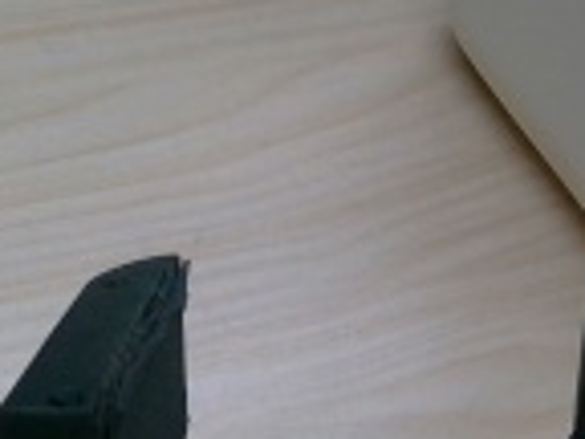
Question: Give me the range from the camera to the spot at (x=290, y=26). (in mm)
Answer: Seen from the camera, the spot at (x=290, y=26) lies at a depth of 270mm.

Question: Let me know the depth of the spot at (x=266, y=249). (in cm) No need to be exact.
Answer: In this image, the depth of the spot at (x=266, y=249) is roughly 21cm.

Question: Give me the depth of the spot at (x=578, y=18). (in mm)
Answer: From the viewpoint of this photo, the spot at (x=578, y=18) is 203mm away.

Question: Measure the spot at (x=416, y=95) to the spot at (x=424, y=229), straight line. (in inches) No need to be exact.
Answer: Measured in 3D, the distance from the spot at (x=416, y=95) to the spot at (x=424, y=229) is 2in.

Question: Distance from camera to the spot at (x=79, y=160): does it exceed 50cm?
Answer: nope

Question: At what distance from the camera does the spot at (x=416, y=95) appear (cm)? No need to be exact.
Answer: The camera is separated from the spot at (x=416, y=95) by 26cm.

